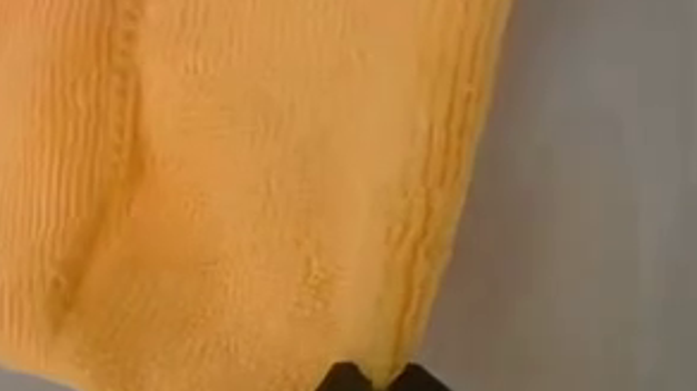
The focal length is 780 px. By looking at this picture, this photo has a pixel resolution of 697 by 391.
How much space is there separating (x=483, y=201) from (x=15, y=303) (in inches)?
3.61

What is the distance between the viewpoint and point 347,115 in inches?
4.84

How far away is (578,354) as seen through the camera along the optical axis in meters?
0.141

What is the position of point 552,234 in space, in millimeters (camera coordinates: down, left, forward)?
(7, -37, 142)

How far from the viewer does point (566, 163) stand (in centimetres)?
14.2

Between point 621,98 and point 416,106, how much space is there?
1.79 inches

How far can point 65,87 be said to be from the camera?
14.4 centimetres

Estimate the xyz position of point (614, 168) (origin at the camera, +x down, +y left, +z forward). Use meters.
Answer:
(-0.005, -0.047, 0.141)

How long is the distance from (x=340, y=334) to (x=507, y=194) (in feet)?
0.148

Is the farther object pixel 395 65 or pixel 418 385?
pixel 395 65

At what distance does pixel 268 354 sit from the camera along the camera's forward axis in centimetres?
12.5

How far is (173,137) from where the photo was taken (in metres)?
0.140

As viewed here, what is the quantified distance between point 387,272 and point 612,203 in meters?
0.049

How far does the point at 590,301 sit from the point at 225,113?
0.240 ft

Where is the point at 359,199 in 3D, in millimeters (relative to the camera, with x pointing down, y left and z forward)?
(1, -1, 120)

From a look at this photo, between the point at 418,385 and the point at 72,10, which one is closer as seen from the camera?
the point at 418,385

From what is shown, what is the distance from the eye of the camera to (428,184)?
4.52 inches

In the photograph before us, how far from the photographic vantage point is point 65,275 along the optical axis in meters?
0.145

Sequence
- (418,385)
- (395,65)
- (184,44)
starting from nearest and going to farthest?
(418,385) → (395,65) → (184,44)

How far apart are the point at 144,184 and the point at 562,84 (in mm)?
78

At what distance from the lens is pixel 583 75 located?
14.2cm

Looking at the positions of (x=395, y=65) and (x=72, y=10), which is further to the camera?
(x=72, y=10)

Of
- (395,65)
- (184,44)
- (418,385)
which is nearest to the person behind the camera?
(418,385)
